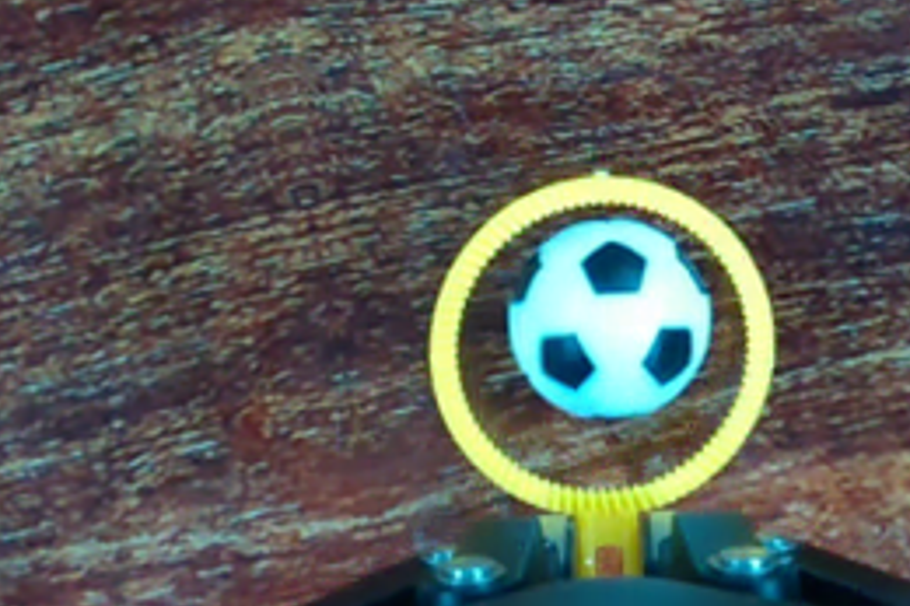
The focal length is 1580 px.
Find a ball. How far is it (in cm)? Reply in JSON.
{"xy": [610, 313], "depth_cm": 25.7}
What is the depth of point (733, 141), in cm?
29.1
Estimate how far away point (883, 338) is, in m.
0.294
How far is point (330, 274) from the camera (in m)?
0.287
